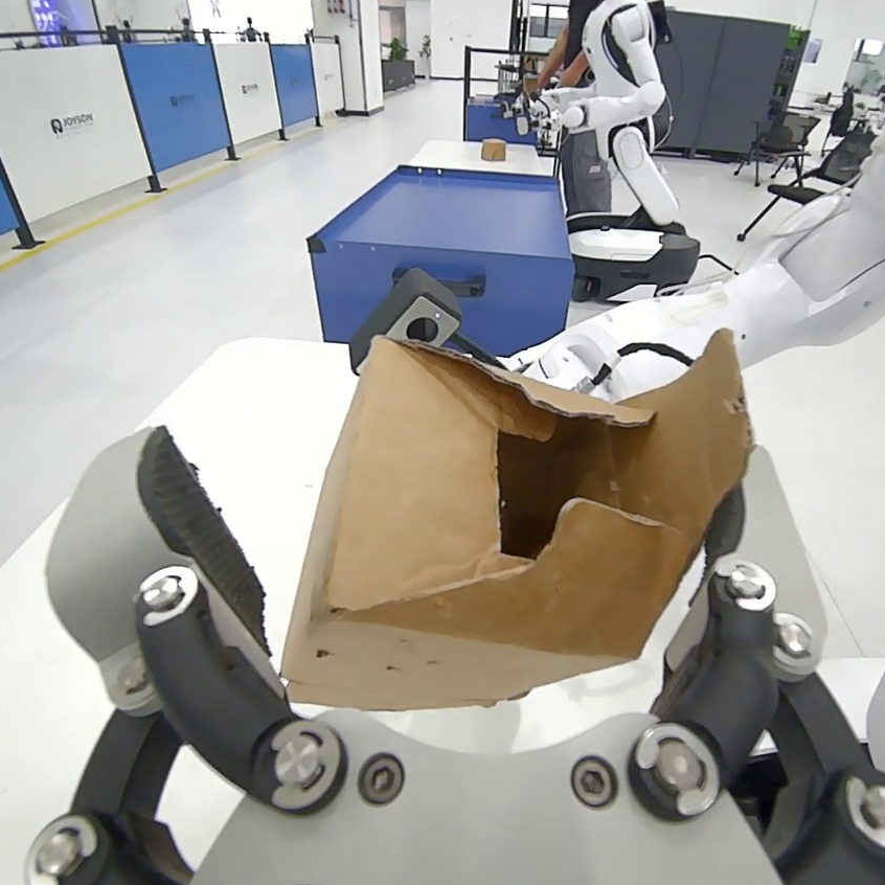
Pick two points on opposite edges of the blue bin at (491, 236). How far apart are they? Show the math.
Physical size ≈ 40.0 cm
Edge pixels: (310, 253), (572, 268)
Apparent size = √((572 − 310)² + (268 − 253)²) = 262 px
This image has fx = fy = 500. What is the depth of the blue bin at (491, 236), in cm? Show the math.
Depth = focal length × physical size ÷ apparent size = 500 × 40.0 ÷ 262 = 76.3 cm
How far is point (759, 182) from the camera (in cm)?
479.1
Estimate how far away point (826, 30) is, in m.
5.441
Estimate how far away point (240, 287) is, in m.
2.524
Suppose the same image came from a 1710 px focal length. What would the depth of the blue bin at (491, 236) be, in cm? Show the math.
Depth = focal length × physical size ÷ apparent size = 1710 × 40.0 ÷ 262 = 261.1 cm
